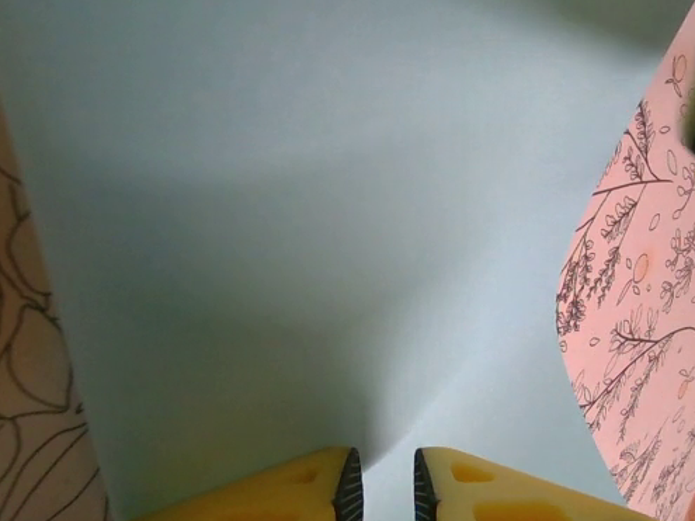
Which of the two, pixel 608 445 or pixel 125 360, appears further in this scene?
pixel 608 445

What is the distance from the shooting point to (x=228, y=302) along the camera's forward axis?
7.1cm

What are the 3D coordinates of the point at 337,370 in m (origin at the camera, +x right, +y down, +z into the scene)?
(-0.001, 0.017, 0.086)

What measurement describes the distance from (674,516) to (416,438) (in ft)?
0.745

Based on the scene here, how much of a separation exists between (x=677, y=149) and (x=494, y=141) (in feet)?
0.289

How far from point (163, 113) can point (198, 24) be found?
1.0cm

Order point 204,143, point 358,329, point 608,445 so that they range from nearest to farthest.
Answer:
point 204,143
point 358,329
point 608,445

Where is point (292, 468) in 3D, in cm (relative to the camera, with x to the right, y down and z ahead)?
(-0.8, 3.1, 8.0)

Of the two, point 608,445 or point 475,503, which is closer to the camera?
point 475,503

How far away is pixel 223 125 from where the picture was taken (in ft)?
0.212

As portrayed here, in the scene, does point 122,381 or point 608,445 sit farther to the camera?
point 608,445

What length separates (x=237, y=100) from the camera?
6.5 centimetres

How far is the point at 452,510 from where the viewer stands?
66mm

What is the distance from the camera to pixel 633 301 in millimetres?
157

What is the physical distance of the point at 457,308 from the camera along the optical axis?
102mm

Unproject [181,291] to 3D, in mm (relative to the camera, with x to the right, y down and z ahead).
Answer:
(-20, 4, 66)

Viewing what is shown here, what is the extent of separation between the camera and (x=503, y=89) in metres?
0.095

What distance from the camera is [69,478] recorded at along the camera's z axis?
0.064 meters

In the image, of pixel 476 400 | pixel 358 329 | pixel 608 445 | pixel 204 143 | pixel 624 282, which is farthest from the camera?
pixel 608 445

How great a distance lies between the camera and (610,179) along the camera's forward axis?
0.129 m

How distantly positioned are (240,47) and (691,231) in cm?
16.9

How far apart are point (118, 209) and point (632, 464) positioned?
0.203 meters

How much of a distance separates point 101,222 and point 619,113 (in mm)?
116
